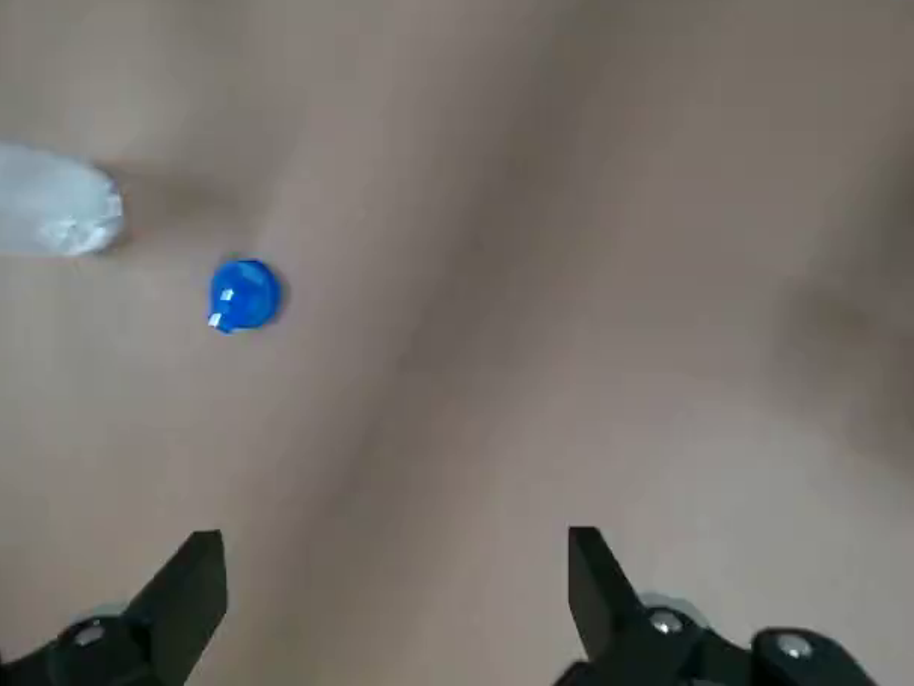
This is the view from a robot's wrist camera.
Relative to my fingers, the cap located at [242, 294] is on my left.
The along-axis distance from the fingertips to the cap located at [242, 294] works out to 36 centimeters.
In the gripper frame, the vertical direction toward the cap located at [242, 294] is up.
